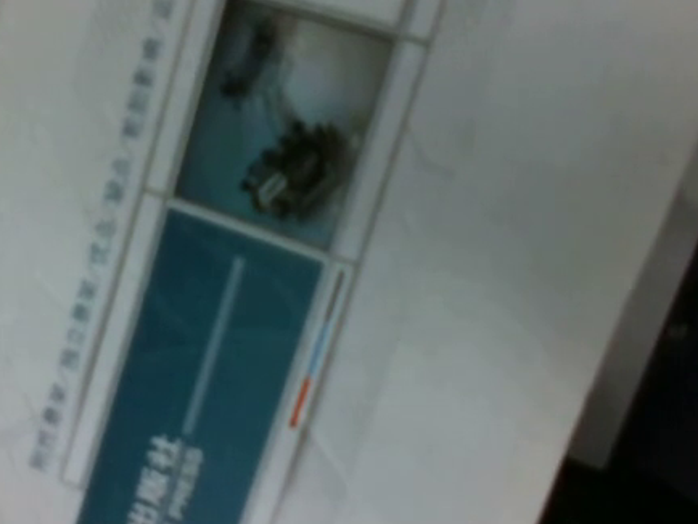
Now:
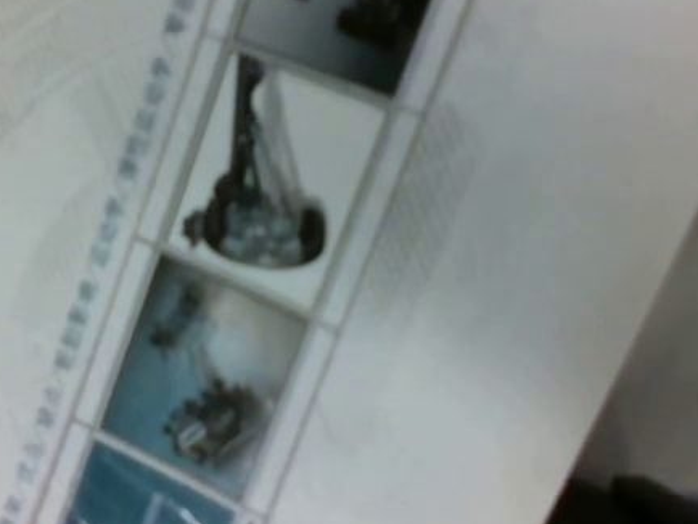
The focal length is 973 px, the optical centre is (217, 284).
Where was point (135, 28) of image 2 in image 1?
out of view
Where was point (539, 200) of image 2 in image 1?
out of view
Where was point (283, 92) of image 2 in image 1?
out of view
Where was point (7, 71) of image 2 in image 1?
out of view
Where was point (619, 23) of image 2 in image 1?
out of view
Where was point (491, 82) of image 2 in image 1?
out of view
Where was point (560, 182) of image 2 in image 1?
out of view
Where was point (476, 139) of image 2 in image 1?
out of view
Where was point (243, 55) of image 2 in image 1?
out of view
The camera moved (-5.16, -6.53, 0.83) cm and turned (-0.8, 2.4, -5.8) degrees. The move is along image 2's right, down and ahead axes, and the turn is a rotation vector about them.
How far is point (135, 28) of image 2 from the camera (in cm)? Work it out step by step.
Same point in image 1: out of view, so can't triangulate
Estimated depth ≈ 17.9 cm
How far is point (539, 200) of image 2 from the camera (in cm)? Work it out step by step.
Same point in image 1: out of view, so can't triangulate
Estimated depth ≈ 15.5 cm
